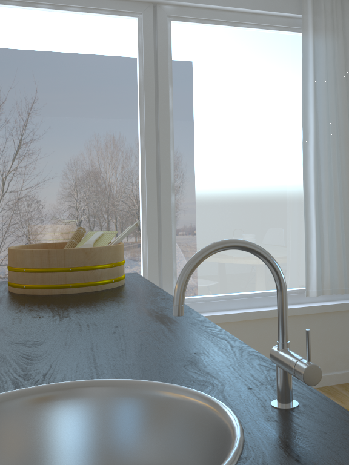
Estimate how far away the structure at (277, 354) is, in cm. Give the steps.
Edge pixels: (190, 258), (321, 379)
Actual span ~ 21.3 cm
Span in pixels = sqrt((321 - 190)**2 + (379 - 258)**2) = 178 px
Focal length ~ 540 px
Depth = focal length * actual span / span in pixels = 540 * 21.3 / 178 = 64.6 cm
